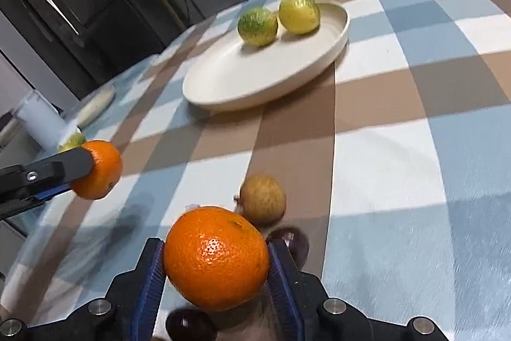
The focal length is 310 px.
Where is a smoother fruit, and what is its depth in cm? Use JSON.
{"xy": [216, 262], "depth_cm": 10.0}
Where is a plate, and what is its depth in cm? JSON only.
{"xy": [235, 75], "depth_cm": 32.7}
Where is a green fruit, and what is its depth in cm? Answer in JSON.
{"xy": [257, 27], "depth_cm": 31.5}
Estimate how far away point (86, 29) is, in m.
2.05
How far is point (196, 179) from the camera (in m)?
0.24
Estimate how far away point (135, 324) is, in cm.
7.0
